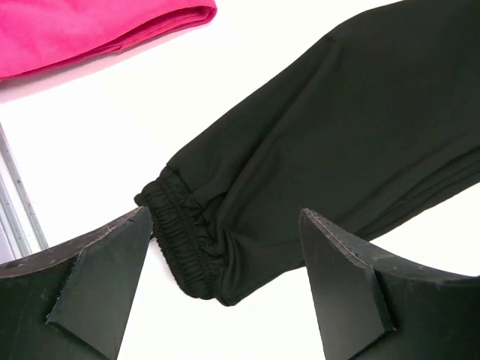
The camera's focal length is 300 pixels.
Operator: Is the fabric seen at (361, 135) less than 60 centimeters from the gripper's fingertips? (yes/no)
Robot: yes
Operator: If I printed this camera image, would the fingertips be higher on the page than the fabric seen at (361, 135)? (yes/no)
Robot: no
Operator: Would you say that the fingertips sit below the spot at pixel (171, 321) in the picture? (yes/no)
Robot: no
